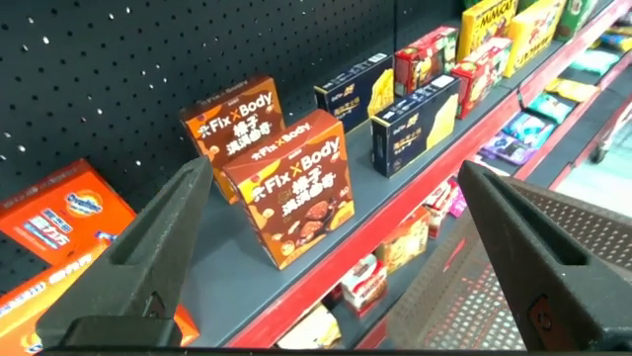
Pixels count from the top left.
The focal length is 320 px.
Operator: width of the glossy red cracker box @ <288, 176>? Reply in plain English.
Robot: About 0.142 m across.
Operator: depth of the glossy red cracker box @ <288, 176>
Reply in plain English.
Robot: The depth is 0.362 m.
